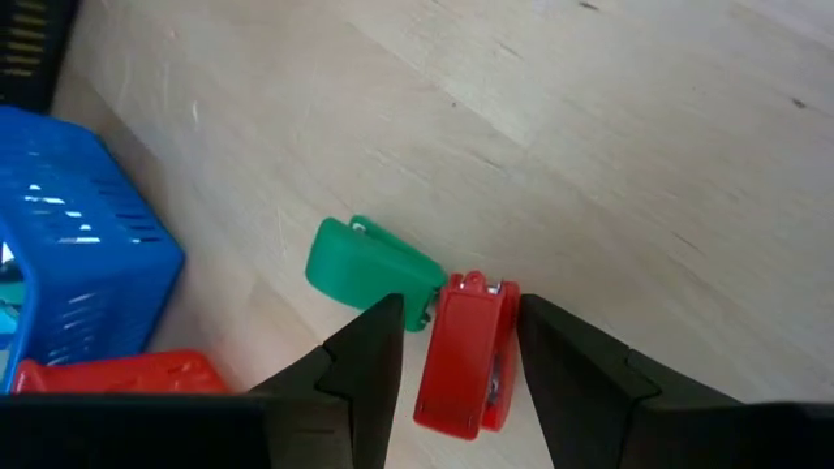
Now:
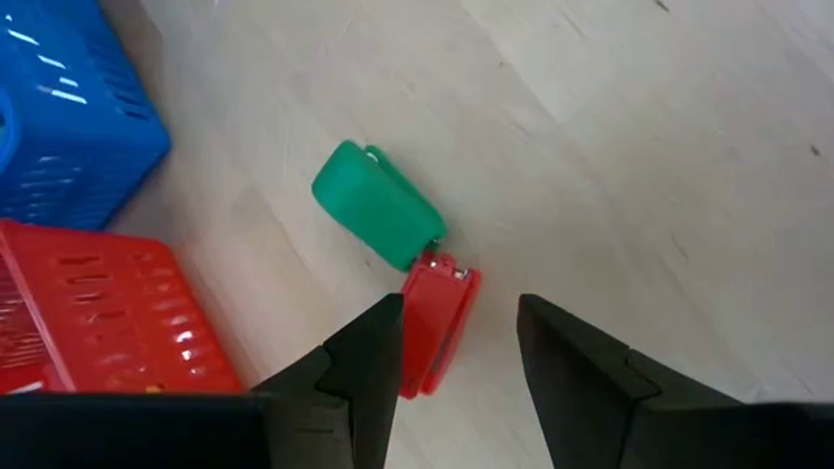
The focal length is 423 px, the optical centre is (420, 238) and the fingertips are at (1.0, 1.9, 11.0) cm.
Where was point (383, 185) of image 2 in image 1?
[374, 253]
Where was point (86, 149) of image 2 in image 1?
[106, 282]
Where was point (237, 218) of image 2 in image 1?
[254, 310]
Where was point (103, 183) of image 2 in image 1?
[131, 309]
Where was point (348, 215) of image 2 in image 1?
[346, 291]
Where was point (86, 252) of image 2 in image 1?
[127, 376]
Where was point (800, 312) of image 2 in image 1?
out of view
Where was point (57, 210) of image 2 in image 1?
[96, 343]
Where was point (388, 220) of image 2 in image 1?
[382, 285]
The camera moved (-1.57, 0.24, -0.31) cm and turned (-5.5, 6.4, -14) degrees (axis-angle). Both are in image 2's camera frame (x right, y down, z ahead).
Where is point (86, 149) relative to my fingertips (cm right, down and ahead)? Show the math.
Match in image 1: (106, 282)
Lens distortion: small
With the camera's turn undone = (106, 282) rotated by (5.5, -6.4, 14) degrees = (28, 153)
Shift in x = 28 - 86 = -58 px
Pixels from centre = 28 - 420 = -392 px
Depth = (focal length * move right - pixels from centre * move ahead) / shift = (423 * (-1.57) - (-392) * (-0.31)) / (-58) = (-664.11 - 121.52) / (-58) = -785.63 / (-58) = 13.5 cm
Right of the camera ≈ -10.8 cm
Down from the camera ≈ -2.9 cm
From the fingertips = (right, down, depth) - fingertips = (-10.8, -2.9, 13.5) - (1.0, 1.9, 11.0) = (-11.8, -4.8, 2.5) cm
Would closing now pinch that exact spot? no
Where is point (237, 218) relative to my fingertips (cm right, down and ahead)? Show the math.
Match in image 1: (254, 310)
Lens distortion: small
With the camera's turn undone = (254, 310) rotated by (5.5, -6.4, 14) degrees = (190, 222)
Shift in x = 190 - 237 = -47 px
Pixels from centre = 190 - 420 = -230 px
Depth = (focal length * move right - pixels from centre * move ahead) / shift = (423 * (-1.57) - (-230) * (-0.31)) / (-47) = (-664.11 - 71.3) / (-47) = -735.41 / (-47) = 15.6 cm
Right of the camera = (x - centre x) * depth / focal length = (237 - 420) * 15.6 / 423 = -6.7 cm
Down from the camera = (y - centre y) * depth / focal length = (218 - 238) * 15.6 / 423 = -0.7 cm
From the fingertips = (right, down, depth) - fingertips = (-6.7, -0.7, 15.6) - (1.0, 1.9, 11.0) = (-7.7, -2.6, 4.6) cm
Would closing now pinch that exact spot? no
